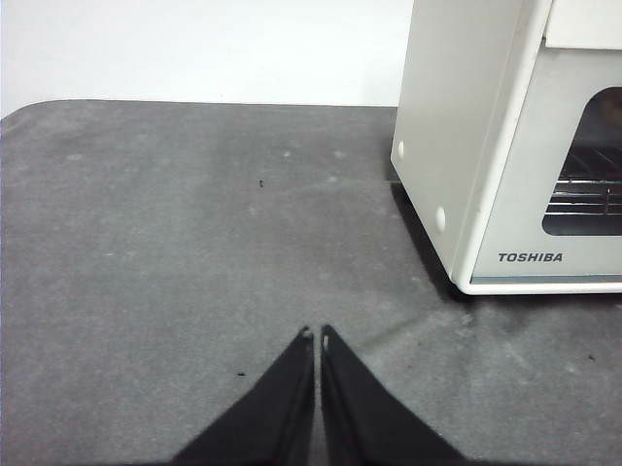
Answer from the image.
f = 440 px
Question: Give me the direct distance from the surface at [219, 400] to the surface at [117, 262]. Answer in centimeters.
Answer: 15.5cm

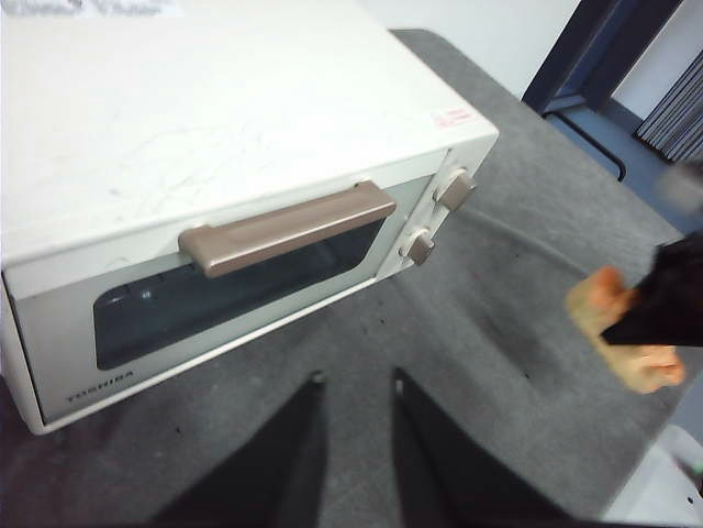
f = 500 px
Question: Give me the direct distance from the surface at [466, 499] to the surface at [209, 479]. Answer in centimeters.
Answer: 3.8cm

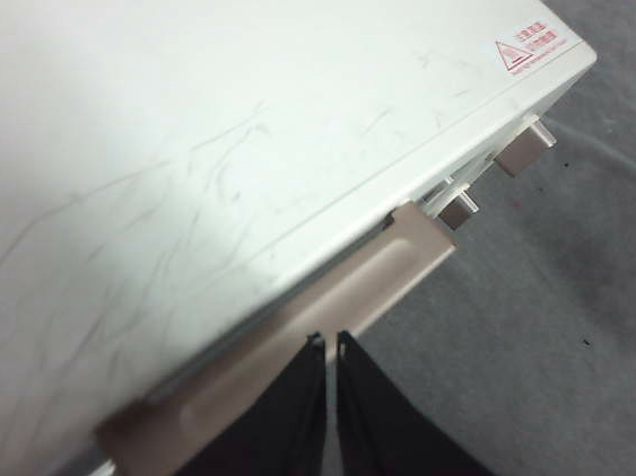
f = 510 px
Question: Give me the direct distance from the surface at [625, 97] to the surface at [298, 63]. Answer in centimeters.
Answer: 55.4cm

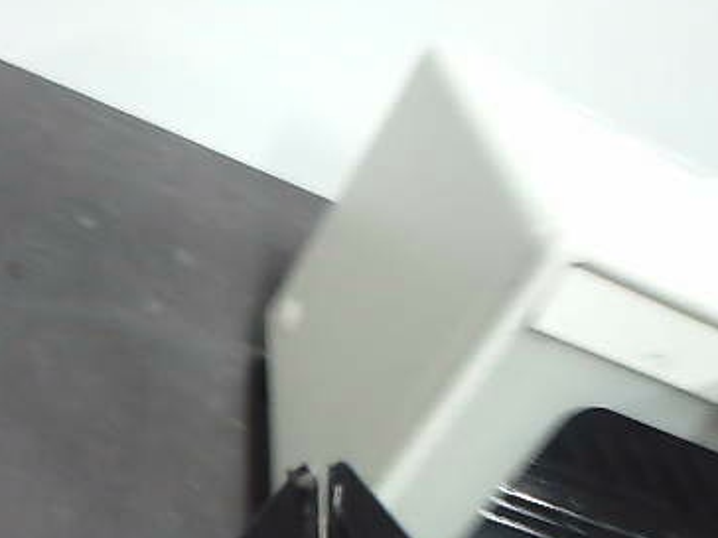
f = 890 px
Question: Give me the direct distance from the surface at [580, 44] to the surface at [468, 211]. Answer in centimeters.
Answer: 48.0cm

